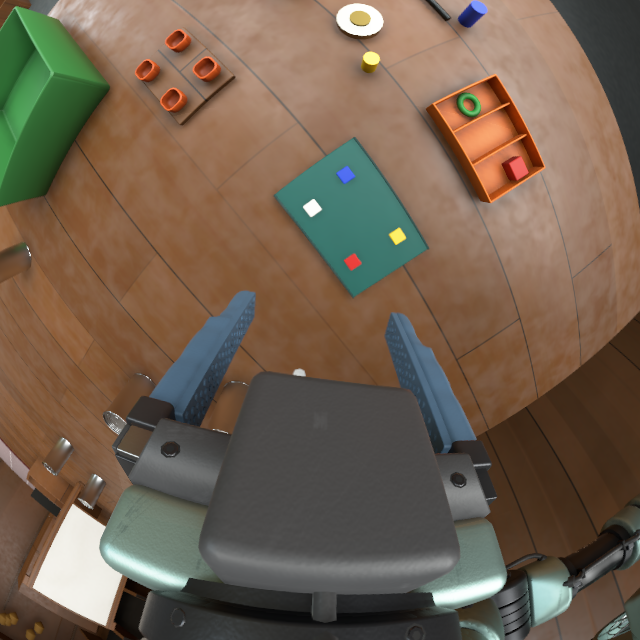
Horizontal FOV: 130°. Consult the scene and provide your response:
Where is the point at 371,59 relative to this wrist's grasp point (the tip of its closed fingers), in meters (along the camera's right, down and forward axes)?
(0.060, -0.306, 0.061)

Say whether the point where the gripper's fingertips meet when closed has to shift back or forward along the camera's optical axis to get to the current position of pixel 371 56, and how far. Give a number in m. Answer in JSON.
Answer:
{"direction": "forward", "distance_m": 0.059}

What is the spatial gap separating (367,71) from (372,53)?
1.19 inches

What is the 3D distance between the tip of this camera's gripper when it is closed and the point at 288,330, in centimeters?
27.0

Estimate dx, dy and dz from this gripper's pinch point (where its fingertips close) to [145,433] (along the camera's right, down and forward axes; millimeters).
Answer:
(-49, 34, -106)

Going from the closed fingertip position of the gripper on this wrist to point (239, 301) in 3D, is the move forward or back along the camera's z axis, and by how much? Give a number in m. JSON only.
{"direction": "back", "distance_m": 0.021}

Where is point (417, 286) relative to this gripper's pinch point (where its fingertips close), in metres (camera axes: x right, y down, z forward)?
(0.141, -0.046, 0.225)

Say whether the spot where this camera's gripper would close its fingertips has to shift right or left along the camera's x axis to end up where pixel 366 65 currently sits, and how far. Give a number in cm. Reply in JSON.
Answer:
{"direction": "right", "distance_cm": 5.5}

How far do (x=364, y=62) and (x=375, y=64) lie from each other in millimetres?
14

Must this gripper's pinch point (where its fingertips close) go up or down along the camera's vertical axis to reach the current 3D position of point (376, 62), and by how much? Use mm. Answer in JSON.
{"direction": "up", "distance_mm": 303}

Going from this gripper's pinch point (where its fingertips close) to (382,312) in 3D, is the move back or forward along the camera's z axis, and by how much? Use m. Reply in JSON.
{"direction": "forward", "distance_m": 0.246}

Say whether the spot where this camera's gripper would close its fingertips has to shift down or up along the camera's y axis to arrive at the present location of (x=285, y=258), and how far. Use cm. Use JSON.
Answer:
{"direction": "up", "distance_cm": 8.2}

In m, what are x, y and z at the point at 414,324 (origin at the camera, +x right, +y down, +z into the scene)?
(0.147, 0.007, 0.422)

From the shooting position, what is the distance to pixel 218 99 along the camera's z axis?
0.279 metres

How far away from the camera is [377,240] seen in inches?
14.17

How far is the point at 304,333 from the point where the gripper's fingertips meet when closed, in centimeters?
26.9

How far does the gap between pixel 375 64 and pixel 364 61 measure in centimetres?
1.4

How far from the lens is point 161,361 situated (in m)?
0.475

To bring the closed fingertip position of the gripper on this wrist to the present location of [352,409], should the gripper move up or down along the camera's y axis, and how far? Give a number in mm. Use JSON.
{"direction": "down", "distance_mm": 18}

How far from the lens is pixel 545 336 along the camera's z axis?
424mm
